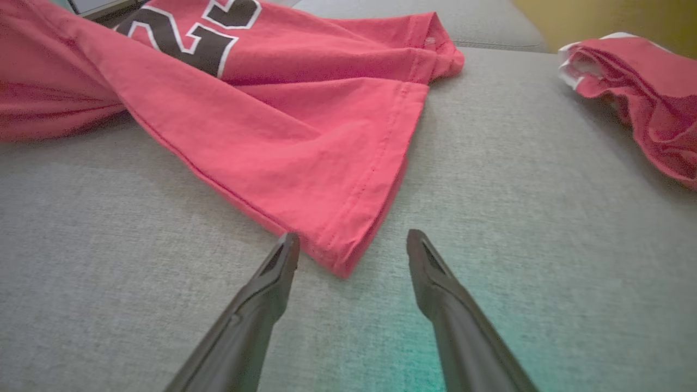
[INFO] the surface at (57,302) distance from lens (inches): 4.6
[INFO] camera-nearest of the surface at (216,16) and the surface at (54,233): surface at (54,233)
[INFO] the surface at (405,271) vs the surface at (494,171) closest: surface at (405,271)
